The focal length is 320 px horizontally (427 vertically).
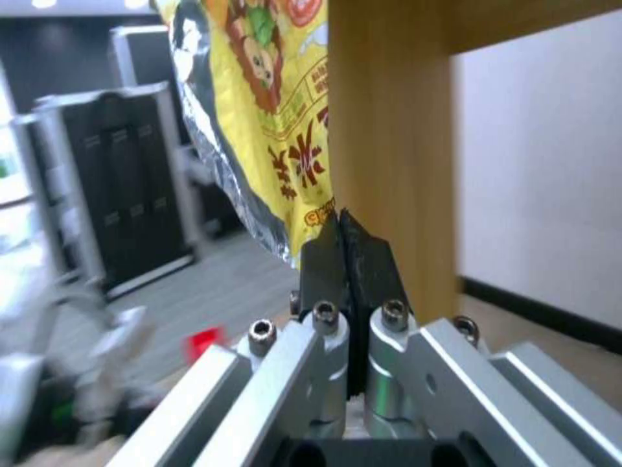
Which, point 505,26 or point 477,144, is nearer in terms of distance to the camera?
point 505,26

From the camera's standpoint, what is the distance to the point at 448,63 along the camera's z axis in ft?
2.092

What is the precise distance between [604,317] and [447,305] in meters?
0.378

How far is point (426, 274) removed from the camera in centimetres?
68.2

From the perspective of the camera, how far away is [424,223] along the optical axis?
0.655 m

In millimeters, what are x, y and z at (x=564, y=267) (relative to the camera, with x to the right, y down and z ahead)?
(645, 70, 790)

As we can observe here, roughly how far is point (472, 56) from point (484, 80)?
63 millimetres

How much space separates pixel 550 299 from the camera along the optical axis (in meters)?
0.835

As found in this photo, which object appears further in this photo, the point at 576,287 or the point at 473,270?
the point at 473,270

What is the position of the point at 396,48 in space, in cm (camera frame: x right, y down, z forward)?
(14.7, -23.8, 54.5)

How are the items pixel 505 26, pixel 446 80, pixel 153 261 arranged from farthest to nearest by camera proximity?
pixel 153 261, pixel 446 80, pixel 505 26

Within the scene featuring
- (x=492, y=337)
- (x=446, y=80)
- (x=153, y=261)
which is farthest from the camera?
(x=153, y=261)

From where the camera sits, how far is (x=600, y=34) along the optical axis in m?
0.643

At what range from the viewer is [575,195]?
0.739 m

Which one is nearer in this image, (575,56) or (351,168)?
(351,168)

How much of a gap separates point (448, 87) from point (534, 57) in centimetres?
27.9

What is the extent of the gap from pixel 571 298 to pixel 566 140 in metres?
0.303

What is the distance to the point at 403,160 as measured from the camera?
0.592 m

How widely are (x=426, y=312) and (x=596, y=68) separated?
52.8 cm

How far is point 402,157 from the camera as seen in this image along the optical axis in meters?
0.589

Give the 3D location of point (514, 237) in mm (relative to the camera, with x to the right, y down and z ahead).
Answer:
(570, 12, 875)

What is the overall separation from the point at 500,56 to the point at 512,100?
90mm

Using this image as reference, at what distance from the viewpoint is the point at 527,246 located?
2.798ft
